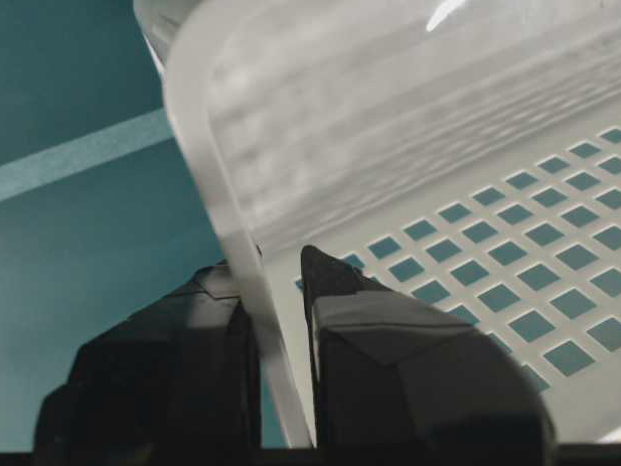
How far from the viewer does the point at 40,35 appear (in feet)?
0.71

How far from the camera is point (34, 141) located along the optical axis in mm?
231

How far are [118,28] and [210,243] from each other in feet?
0.32

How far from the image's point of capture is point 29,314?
0.857ft

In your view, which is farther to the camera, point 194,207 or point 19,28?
point 194,207

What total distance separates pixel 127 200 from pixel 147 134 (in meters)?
0.03

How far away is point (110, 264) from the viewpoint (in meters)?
0.27

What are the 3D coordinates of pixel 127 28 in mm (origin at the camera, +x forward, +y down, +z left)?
(227, -73, 65)

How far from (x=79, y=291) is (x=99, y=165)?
0.185ft

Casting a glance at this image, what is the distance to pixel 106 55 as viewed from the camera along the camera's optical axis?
0.23 metres

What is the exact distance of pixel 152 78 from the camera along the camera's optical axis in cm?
23.8

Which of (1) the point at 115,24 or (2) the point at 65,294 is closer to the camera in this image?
(1) the point at 115,24

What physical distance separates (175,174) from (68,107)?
50mm

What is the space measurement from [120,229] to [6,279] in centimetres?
4.8

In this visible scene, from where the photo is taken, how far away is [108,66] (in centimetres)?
23.0

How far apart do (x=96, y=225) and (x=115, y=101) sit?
5.2cm

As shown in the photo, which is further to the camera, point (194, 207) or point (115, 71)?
point (194, 207)

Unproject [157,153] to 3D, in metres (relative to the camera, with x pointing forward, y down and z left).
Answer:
(0.253, -0.032, 0.061)

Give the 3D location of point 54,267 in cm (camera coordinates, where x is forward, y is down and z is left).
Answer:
(25.7, 1.4, 10.3)

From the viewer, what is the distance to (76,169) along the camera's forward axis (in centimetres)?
24.3

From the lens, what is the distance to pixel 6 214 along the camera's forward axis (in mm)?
240
